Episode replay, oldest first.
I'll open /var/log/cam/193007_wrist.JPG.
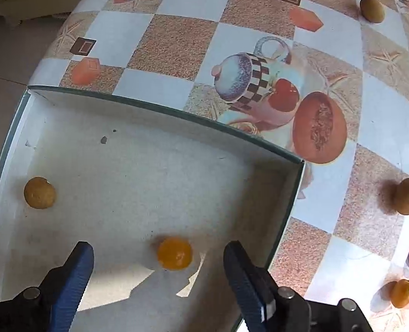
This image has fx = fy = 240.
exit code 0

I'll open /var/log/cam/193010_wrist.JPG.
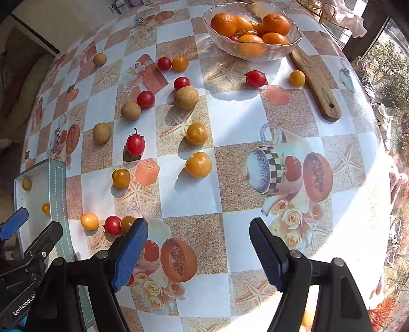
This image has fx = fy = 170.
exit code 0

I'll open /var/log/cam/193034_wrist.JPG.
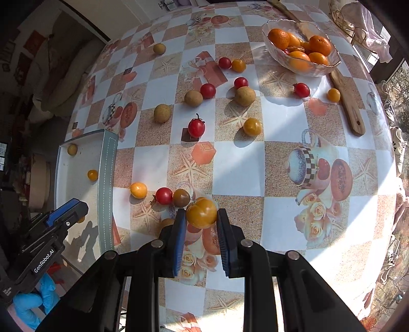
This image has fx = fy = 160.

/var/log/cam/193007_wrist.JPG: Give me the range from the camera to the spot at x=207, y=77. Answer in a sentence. Along the camera's viewing axis, the spot at x=207, y=77 is 16.8 cm out.
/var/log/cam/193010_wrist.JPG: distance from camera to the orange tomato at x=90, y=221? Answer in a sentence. The orange tomato at x=90, y=221 has a depth from the camera of 16.0 cm.
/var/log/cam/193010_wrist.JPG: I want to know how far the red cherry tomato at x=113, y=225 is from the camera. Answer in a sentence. Judging by eye, the red cherry tomato at x=113, y=225 is 15.5 cm from the camera.
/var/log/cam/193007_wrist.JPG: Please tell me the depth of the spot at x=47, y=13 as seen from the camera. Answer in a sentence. Seen from the camera, the spot at x=47, y=13 lies at a depth of 83.1 cm.
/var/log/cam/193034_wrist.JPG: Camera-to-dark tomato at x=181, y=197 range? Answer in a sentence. The distance from the camera to the dark tomato at x=181, y=197 comes out to 18.1 cm.
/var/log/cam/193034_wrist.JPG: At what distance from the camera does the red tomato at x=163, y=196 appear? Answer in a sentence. The red tomato at x=163, y=196 lies at roughly 18.7 cm from the camera.
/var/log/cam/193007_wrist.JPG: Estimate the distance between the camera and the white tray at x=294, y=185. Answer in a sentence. The white tray at x=294, y=185 lies at roughly 11.4 cm from the camera.
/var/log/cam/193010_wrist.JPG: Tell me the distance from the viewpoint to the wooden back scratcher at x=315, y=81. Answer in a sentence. Seen from the camera, the wooden back scratcher at x=315, y=81 lies at a depth of 15.9 cm.
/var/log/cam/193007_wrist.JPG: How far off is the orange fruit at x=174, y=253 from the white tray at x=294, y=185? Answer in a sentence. The distance separating the white tray at x=294, y=185 and the orange fruit at x=174, y=253 is roughly 7.6 cm.
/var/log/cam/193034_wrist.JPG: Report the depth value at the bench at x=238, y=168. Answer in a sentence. The bench at x=238, y=168 has a depth from the camera of 18.3 cm.
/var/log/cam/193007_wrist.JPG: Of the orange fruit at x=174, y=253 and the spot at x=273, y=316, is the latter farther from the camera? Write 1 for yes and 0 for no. 0
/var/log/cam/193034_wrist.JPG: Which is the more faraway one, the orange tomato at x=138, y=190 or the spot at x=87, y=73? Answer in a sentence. In terms of distance to the camera, between the orange tomato at x=138, y=190 and the spot at x=87, y=73 the larger belongs to the spot at x=87, y=73.
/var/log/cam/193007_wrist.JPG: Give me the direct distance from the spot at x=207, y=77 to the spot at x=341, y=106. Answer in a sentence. distance from the spot at x=207, y=77 to the spot at x=341, y=106 is roughly 10.4 cm
